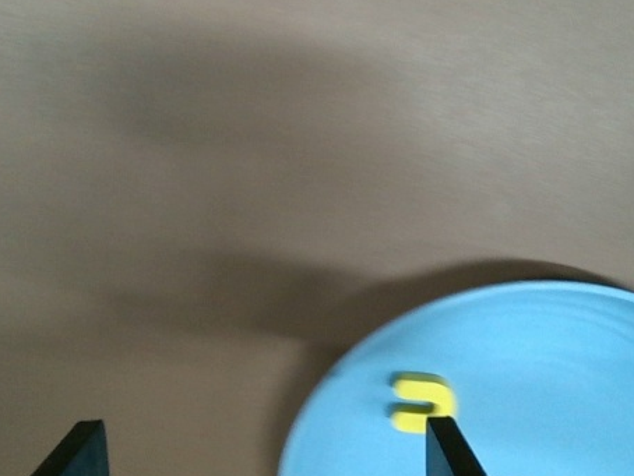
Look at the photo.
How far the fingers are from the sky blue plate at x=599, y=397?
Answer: 14.1 centimeters
